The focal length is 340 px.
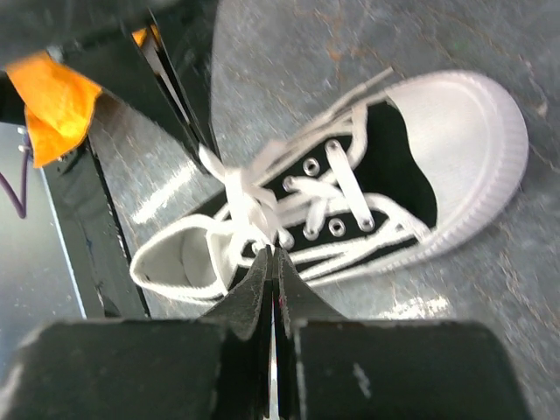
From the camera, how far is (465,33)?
7.66 inches

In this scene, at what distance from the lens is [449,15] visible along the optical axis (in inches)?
7.85

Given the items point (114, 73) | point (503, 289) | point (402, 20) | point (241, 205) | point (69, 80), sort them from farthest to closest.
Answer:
point (69, 80), point (402, 20), point (503, 289), point (241, 205), point (114, 73)

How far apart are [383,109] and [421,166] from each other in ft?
0.120

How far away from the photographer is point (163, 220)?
13.76 inches

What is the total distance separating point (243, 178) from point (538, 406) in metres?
0.197

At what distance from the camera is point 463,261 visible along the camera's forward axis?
19.9 cm

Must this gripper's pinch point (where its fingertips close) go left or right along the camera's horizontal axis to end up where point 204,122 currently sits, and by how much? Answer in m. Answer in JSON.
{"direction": "left", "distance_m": 0.033}

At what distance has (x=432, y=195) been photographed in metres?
0.172

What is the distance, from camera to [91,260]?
42.4cm

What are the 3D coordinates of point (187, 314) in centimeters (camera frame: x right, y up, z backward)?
(-8.8, -10.1, -33.3)

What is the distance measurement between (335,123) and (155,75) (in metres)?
0.100

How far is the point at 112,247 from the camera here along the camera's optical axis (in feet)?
1.312

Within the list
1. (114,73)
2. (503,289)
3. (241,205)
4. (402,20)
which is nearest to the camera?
(114,73)

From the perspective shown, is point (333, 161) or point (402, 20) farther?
point (402, 20)

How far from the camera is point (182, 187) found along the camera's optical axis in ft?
1.089

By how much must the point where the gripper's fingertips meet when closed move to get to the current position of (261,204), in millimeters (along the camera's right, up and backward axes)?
(-7, 24, -23)

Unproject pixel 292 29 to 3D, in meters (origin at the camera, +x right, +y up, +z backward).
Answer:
(0.011, 0.138, -0.258)

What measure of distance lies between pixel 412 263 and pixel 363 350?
0.652 feet

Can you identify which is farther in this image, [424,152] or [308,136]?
[308,136]

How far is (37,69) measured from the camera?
0.342 m

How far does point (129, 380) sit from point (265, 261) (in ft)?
0.320

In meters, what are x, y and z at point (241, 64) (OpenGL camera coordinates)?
(-0.032, 0.123, -0.287)

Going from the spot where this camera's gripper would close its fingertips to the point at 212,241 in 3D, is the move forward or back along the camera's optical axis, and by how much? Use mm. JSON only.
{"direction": "forward", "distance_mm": 50}

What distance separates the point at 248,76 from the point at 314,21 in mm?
68

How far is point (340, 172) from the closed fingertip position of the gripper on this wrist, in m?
0.063

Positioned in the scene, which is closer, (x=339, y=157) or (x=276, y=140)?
(x=339, y=157)
